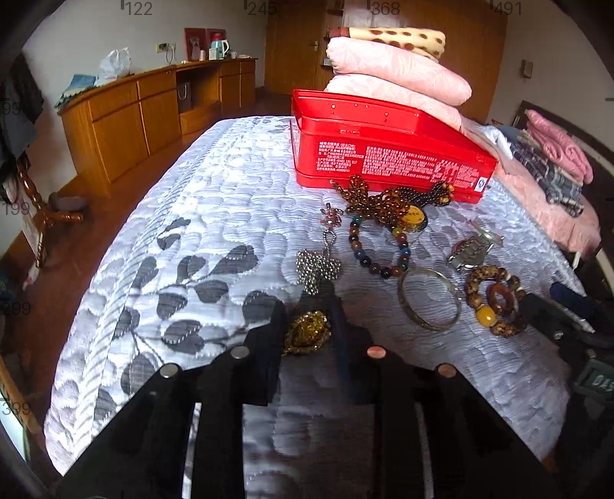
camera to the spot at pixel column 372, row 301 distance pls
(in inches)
5.5
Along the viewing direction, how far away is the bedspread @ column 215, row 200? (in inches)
7.8
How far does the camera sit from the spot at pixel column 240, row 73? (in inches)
76.1
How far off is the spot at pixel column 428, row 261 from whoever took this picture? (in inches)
6.7
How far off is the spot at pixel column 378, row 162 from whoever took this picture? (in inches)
8.1
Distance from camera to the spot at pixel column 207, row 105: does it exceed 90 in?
No
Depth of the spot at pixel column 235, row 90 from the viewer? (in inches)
78.7
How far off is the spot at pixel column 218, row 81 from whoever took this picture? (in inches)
65.5
